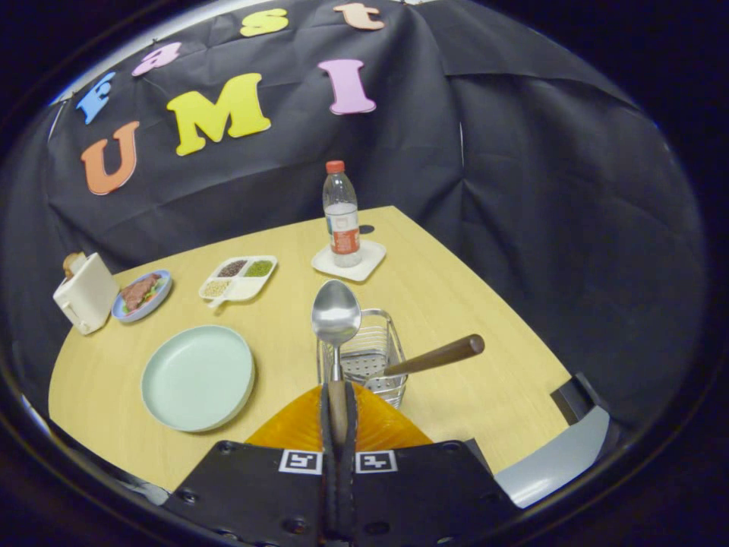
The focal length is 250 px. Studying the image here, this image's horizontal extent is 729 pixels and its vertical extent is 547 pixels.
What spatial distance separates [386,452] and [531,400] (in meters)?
0.271

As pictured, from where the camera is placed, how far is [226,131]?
0.597 meters

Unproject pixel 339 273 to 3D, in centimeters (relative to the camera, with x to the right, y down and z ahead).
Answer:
(-4.9, -0.1, 47.2)

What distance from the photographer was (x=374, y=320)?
0.365m

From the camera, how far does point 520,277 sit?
0.792m

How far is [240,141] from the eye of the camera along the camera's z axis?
638mm

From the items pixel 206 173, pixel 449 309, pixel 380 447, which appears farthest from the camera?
pixel 206 173

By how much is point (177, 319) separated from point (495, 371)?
561 millimetres

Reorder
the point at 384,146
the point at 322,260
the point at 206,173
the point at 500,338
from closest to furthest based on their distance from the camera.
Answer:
the point at 500,338 < the point at 322,260 < the point at 206,173 < the point at 384,146

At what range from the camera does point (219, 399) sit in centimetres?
23.5

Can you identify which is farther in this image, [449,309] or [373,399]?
[449,309]

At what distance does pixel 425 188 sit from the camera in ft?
2.930

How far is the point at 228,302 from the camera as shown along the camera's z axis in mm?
422

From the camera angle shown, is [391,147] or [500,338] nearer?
[500,338]

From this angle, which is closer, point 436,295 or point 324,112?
point 436,295

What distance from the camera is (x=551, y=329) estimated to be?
697 mm

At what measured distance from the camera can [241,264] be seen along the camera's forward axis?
51.9cm

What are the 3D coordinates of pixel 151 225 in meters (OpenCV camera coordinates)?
(-0.793, -0.219, 0.636)

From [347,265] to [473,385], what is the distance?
0.340 meters

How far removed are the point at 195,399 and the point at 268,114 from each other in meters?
0.923

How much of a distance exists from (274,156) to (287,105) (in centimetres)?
23.2

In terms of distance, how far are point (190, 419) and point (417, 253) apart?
550 millimetres

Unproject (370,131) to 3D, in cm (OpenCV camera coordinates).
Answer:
(3.5, -60.4, 75.8)
